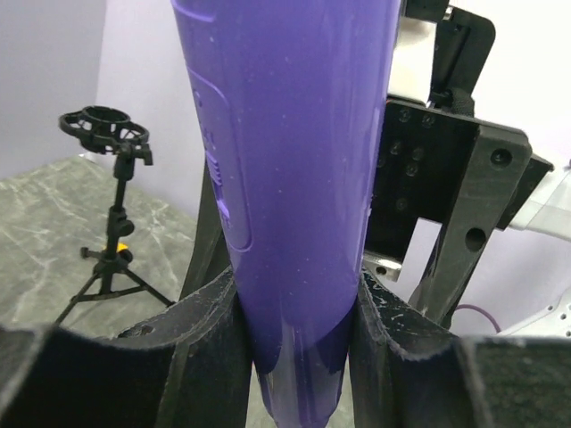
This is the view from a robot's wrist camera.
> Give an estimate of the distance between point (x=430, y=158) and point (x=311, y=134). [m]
About 0.118 meters.
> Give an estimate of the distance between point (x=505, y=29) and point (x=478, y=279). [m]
About 0.416 meters.
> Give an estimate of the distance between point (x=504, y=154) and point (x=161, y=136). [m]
About 0.731 meters.
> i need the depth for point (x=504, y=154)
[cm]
Close to 14.5 centimeters.
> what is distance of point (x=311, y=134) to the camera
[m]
Depth: 0.063 meters.
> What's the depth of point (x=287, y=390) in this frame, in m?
I'd estimate 0.116 meters.
